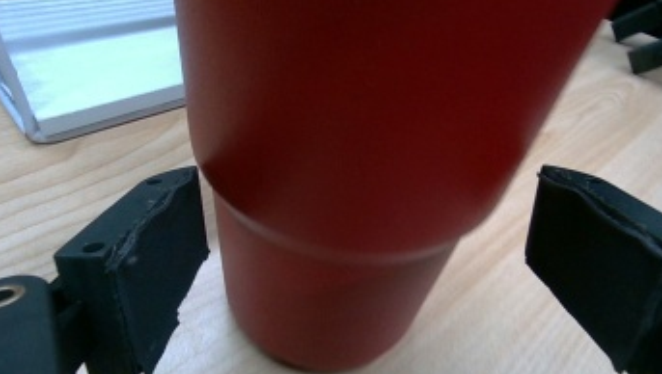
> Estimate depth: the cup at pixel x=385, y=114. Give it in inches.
~2.6 inches
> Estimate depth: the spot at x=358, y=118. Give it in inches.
~2.7 inches
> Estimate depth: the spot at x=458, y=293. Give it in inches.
~6.8 inches
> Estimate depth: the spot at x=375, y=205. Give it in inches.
~3.1 inches
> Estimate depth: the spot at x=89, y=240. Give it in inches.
~2.7 inches
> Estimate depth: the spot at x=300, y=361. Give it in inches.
~5.1 inches
